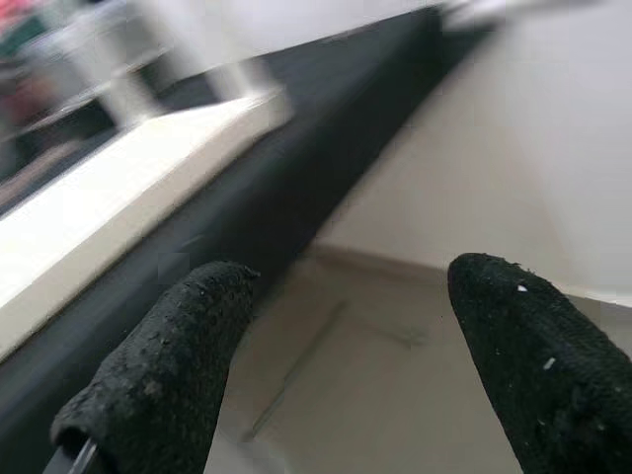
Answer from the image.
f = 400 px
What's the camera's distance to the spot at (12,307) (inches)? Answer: Depth: 11.6 in.
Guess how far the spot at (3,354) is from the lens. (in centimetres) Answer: Estimated at 29.2 cm.
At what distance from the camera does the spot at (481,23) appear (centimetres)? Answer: Looks like 49.5 cm.
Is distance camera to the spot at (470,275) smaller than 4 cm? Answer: No.
